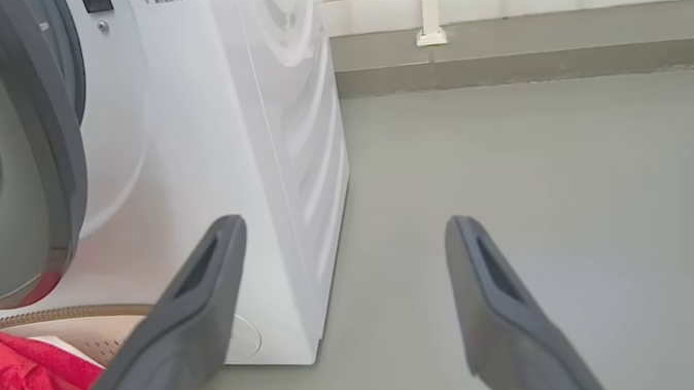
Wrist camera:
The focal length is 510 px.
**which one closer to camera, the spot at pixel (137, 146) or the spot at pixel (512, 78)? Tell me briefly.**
The spot at pixel (137, 146) is closer.

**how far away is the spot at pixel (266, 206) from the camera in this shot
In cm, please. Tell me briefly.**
It's about 44 centimetres away.

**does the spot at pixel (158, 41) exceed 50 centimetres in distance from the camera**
no

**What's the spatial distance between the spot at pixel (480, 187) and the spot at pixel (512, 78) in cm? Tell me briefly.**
They're about 34 centimetres apart.

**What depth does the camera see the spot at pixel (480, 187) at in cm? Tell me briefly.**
Estimated at 80 centimetres.

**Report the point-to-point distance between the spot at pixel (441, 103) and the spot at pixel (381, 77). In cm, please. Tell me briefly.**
Somewhere around 14 centimetres.

